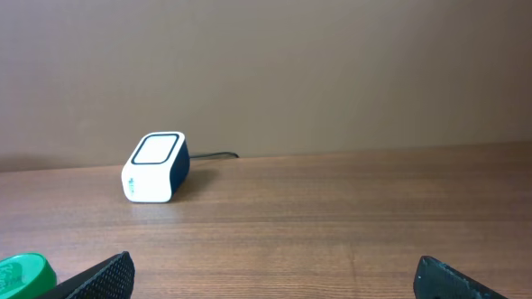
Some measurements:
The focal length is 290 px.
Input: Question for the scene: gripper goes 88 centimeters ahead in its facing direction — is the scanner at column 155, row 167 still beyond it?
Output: No
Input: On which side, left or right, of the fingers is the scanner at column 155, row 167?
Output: Left
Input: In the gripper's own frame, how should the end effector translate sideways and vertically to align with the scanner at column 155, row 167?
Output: 20.2 centimeters left and 14.2 centimeters down
